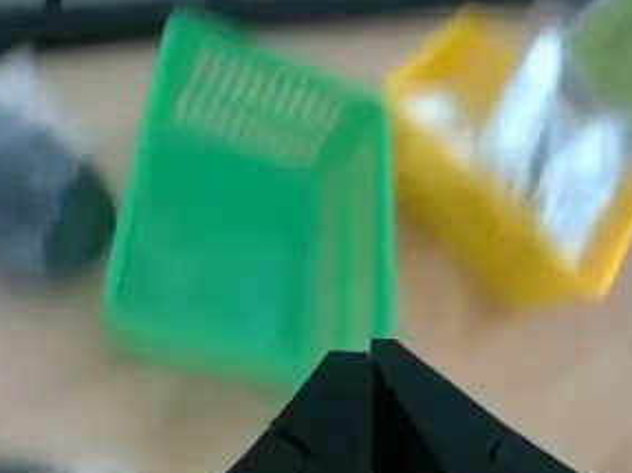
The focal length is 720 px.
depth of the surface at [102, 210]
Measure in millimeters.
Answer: 321mm
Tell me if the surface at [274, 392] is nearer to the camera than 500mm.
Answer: Yep
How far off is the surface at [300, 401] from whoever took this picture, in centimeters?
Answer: 8.4cm
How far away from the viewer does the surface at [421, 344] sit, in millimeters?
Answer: 363mm
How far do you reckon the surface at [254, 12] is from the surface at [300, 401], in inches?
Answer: 14.4in
